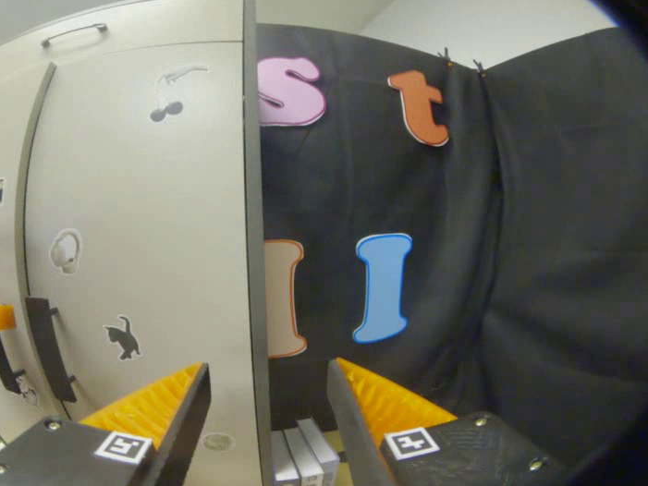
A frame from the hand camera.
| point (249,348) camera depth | 283 mm. |
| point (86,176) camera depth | 224 mm. |
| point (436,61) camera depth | 740 mm. |
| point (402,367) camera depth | 768 mm. |
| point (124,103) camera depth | 234 mm. |
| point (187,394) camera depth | 102 mm. |
